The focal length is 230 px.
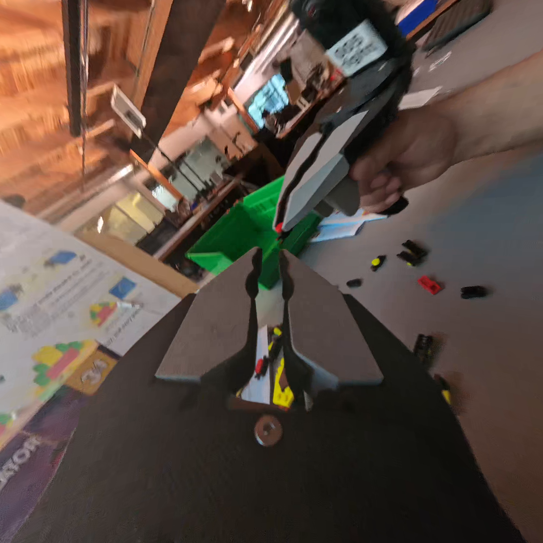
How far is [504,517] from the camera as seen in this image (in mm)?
42

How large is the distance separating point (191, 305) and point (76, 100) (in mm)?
5091

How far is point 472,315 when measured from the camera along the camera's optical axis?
0.159 metres

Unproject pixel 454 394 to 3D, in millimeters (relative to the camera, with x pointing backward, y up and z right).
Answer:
(-137, -74, 110)

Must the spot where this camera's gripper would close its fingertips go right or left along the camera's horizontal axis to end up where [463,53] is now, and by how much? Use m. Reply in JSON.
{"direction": "right", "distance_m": 0.428}

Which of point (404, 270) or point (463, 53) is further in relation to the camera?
point (463, 53)

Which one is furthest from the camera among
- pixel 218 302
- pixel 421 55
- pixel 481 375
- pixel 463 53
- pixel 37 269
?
pixel 421 55

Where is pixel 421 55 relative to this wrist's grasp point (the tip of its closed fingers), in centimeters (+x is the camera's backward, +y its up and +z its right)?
(-59.7, 69.7, 49.3)

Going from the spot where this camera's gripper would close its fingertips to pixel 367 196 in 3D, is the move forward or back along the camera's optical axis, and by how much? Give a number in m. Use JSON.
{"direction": "forward", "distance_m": 0.070}

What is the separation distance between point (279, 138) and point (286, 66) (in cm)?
100.6

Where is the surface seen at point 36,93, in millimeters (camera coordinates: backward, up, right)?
(-3349, 2613, -3461)

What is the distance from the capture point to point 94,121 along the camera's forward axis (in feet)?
15.036

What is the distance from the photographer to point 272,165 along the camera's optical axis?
0.894 meters

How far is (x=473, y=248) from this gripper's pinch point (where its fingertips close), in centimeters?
17.7

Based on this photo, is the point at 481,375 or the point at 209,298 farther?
the point at 481,375

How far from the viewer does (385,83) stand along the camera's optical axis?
0.164 m

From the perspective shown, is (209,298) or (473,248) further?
(473,248)

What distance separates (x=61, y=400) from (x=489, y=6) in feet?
3.788

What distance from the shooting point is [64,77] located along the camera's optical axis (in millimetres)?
3566

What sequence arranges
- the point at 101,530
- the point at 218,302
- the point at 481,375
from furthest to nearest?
the point at 481,375
the point at 218,302
the point at 101,530

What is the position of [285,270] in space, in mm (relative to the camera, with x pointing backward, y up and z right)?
(-110, 0, 7)

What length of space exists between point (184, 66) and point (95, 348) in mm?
5291

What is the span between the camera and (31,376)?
0.263 meters

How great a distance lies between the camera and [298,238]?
376 millimetres

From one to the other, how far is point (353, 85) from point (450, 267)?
17.9cm

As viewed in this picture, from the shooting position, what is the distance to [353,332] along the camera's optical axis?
0.256ft

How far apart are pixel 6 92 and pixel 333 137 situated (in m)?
5.181
